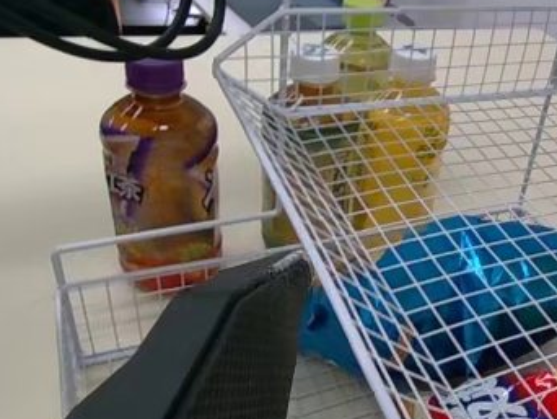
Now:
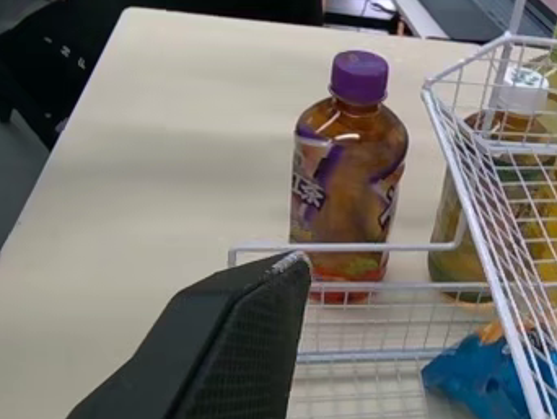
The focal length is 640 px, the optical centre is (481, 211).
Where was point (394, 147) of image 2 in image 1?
[205, 132]
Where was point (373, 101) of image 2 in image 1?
[174, 91]
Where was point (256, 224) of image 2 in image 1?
[80, 236]
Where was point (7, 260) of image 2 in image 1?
out of view
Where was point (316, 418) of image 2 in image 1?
hidden
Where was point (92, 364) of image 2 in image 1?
out of view
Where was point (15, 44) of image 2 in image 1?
out of view
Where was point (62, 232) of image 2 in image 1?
out of view
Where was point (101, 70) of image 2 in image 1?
out of view
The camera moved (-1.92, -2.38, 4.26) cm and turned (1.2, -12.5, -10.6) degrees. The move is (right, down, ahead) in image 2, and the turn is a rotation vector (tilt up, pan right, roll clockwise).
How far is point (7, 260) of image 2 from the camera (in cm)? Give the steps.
In image 1: out of view, so can't triangulate
Estimated depth: about 37.0 cm
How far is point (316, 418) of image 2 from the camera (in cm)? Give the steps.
In image 1: hidden, so can't triangulate
Estimated depth: about 32.7 cm
